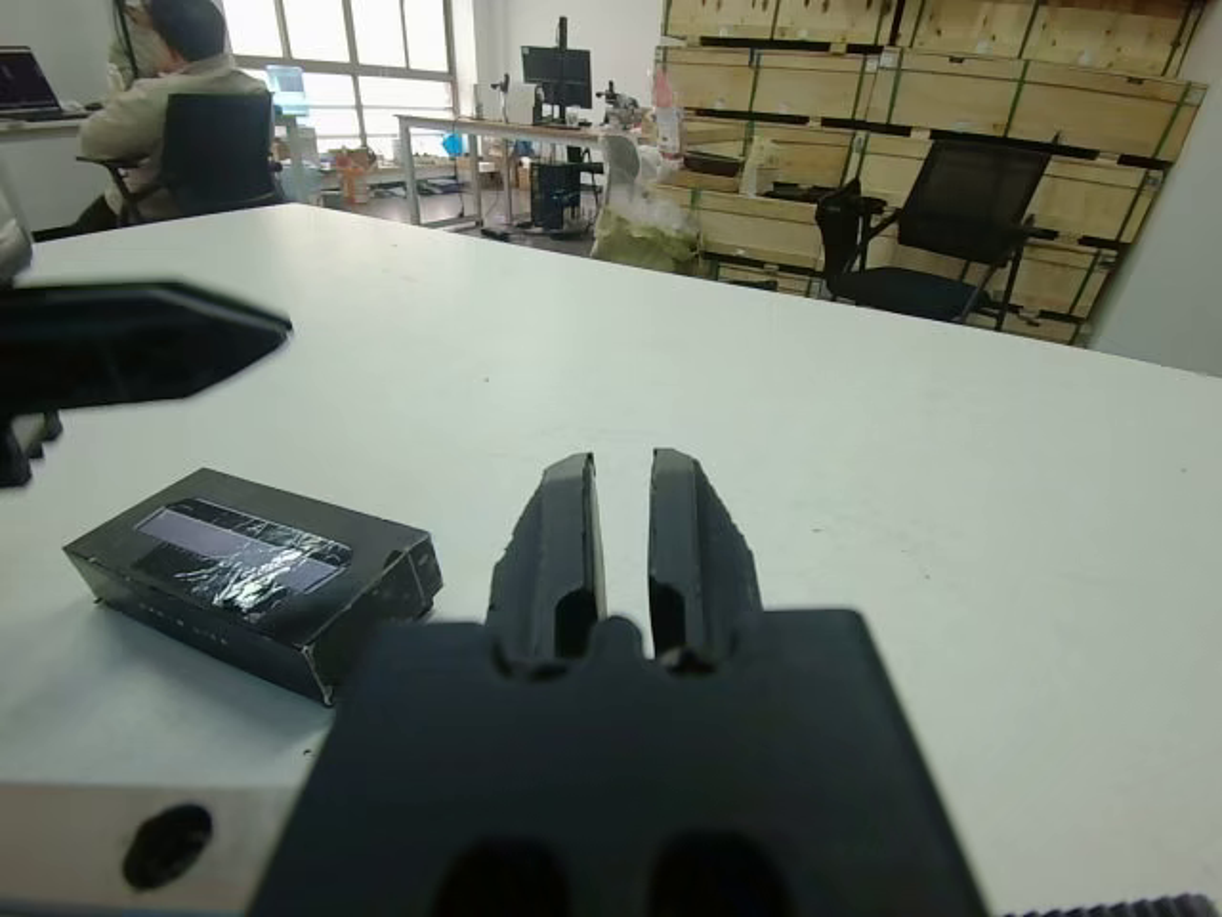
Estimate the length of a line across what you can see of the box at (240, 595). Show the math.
Physical span ≈ 6.1 cm
Opposite edges: (216, 657), (282, 492)
Apparent span = √((282 − 216)² + (657 − 492)²) = 178 px
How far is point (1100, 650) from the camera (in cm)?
21.3
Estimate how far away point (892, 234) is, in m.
2.389
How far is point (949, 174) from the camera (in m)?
2.188
